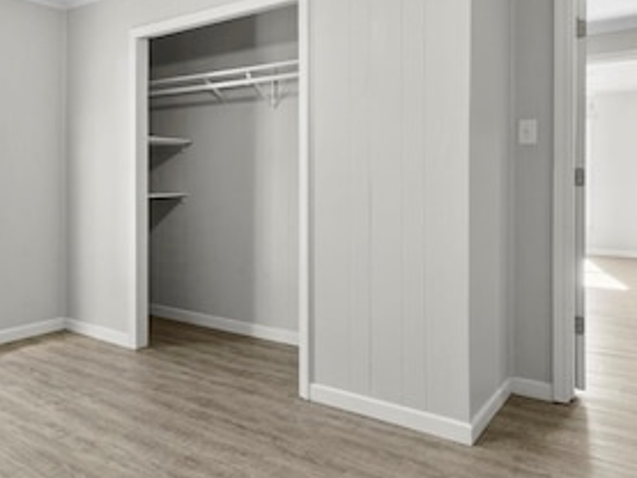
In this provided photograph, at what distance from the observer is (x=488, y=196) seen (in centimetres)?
315

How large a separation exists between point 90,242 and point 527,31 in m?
3.19

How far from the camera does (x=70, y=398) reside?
3.10 meters

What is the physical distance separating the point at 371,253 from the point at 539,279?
0.99 meters

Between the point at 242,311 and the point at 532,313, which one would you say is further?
the point at 242,311

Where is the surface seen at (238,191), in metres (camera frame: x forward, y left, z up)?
(4.61, 0.66, 0.38)

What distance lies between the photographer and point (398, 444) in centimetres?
289

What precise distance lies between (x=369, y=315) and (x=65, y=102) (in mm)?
2881

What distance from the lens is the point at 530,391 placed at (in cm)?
359

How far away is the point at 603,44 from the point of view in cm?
594

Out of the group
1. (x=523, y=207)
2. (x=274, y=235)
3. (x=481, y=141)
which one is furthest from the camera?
(x=274, y=235)

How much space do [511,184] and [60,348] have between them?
3.06m

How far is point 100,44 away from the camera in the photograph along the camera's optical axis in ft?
13.5

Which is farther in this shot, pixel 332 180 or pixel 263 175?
pixel 263 175

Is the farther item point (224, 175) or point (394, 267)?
point (224, 175)

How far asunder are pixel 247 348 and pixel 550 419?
1.89 m

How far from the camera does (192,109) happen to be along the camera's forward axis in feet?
15.6

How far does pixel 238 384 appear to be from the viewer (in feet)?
11.6

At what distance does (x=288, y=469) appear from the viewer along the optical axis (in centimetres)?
256

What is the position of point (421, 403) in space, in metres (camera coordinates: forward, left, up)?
(3.05, -0.44, -0.75)

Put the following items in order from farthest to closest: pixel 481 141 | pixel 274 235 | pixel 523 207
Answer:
pixel 274 235
pixel 523 207
pixel 481 141

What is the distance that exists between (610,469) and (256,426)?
146cm

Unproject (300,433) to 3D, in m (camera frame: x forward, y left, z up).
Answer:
(2.93, 0.12, -0.90)
